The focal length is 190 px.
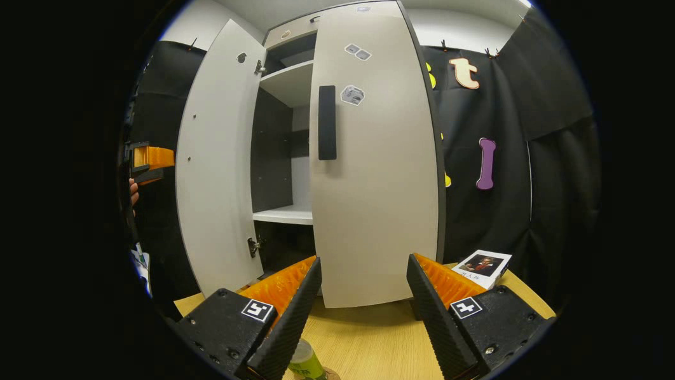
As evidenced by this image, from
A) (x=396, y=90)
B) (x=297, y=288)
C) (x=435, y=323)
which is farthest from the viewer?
(x=396, y=90)

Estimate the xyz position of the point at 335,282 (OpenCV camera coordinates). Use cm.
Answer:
(-0.8, 18.5, 30.2)

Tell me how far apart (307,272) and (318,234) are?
17.3cm

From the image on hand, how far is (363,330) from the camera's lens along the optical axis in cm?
33.6

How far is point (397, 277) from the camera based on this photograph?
0.307 m

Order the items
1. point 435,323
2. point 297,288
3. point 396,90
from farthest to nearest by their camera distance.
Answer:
point 396,90 → point 297,288 → point 435,323

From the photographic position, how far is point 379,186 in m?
0.305

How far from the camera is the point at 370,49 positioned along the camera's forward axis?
29.0cm

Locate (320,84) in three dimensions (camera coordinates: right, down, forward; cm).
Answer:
(-3.6, -21.1, 29.2)

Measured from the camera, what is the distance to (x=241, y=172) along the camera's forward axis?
493mm

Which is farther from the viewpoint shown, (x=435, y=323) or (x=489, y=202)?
(x=489, y=202)

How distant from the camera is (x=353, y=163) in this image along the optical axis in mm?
302

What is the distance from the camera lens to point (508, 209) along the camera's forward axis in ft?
2.134

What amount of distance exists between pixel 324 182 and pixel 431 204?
7.48 inches

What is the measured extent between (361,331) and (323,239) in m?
0.311

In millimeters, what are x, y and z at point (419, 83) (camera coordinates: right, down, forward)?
(157, -245, 300)

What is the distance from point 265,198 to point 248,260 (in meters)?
0.238

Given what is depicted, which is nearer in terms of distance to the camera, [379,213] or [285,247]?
[379,213]

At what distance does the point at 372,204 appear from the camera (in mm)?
305

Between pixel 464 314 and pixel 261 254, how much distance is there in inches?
24.15

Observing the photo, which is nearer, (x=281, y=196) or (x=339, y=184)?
(x=339, y=184)

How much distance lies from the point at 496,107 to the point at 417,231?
2.980 ft

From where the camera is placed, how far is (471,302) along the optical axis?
5.9 cm
